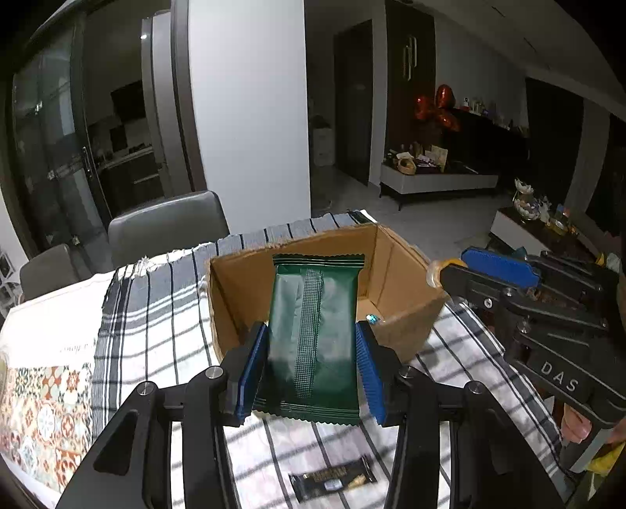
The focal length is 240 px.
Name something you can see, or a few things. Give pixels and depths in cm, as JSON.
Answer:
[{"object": "cardboard box", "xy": [406, 317], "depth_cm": 19.9}, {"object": "dark green snack packet", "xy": [313, 337], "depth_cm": 11.4}, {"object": "black-and-white checked tablecloth", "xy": [156, 305], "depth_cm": 40.5}]

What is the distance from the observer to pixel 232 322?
313 mm

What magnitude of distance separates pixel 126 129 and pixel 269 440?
386.5 cm

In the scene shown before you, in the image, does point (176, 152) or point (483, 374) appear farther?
point (176, 152)

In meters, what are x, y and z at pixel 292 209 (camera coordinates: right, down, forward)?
(-0.107, -0.349, 1.453)

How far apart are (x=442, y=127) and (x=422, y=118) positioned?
23.3 centimetres

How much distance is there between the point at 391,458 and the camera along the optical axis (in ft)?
0.676

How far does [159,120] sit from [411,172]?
6.656 feet

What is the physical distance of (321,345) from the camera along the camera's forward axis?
112mm

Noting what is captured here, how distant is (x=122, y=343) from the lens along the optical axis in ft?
1.073

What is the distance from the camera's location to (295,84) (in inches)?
38.54

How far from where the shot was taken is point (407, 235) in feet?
6.218

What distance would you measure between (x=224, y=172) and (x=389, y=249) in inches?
44.27

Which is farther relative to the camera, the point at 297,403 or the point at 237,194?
the point at 237,194

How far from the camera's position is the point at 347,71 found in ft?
7.392

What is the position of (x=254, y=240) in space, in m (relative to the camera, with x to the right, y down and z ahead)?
(-0.133, -0.061, 0.565)

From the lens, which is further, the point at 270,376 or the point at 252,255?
the point at 252,255

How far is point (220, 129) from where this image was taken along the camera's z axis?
39.53 inches
